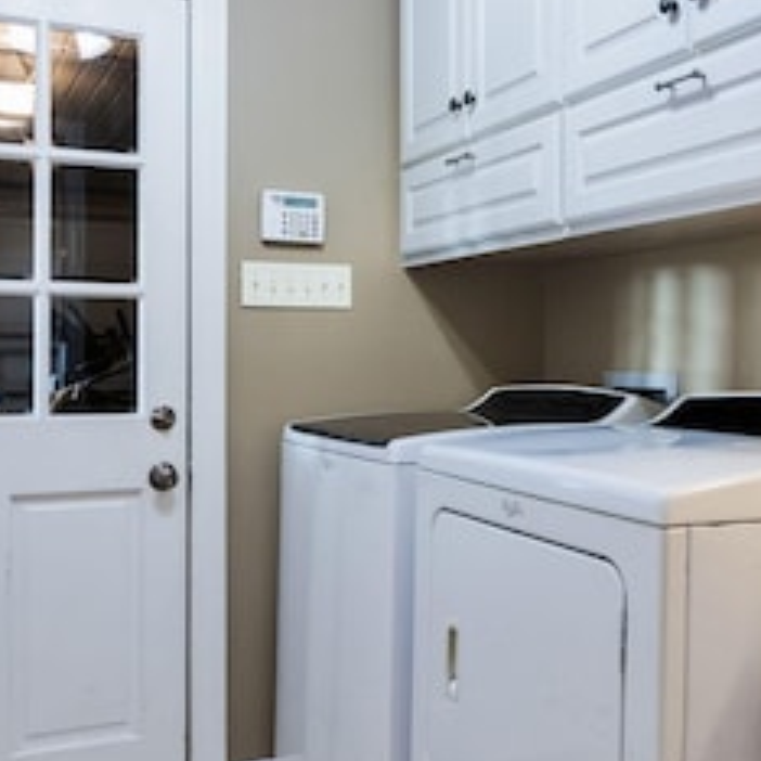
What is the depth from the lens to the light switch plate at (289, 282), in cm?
259.0
